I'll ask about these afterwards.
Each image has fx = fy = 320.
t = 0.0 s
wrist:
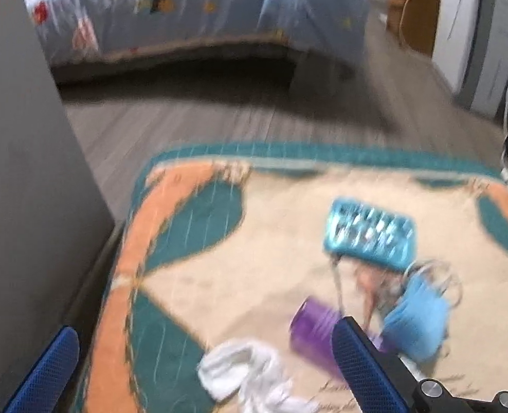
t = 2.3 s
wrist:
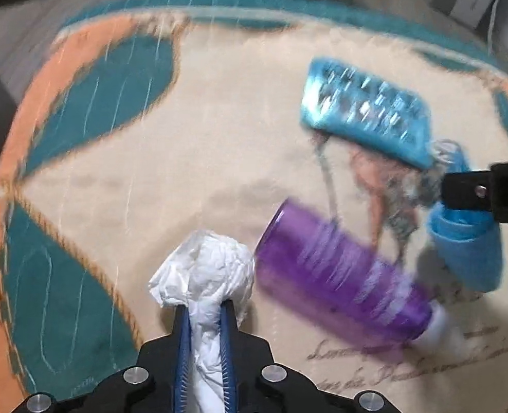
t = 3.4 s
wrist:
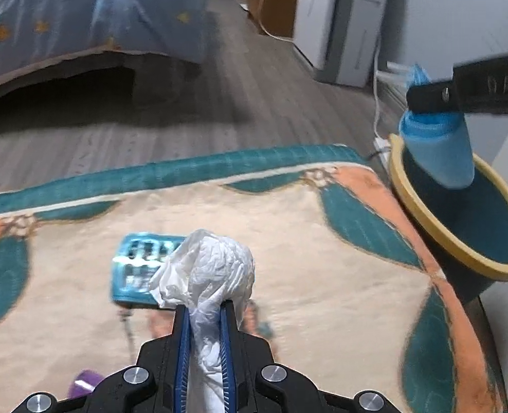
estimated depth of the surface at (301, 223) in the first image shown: 32.3 cm
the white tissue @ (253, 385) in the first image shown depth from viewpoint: 20.2 cm
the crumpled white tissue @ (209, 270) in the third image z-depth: 11.5 cm
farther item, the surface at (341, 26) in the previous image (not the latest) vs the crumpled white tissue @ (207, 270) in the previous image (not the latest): the surface at (341, 26) in the previous image (not the latest)
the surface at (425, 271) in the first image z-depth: 28.2 cm
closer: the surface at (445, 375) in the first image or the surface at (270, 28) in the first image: the surface at (445, 375) in the first image
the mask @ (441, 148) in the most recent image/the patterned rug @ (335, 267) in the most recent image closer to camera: the mask
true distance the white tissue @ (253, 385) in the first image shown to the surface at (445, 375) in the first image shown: 17.1 cm
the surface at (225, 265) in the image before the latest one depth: 11.1 cm
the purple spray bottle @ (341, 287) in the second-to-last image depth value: 12.6 cm
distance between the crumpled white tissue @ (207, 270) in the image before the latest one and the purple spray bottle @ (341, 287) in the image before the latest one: 5.7 cm
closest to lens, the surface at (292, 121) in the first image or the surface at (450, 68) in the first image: the surface at (292, 121) in the first image
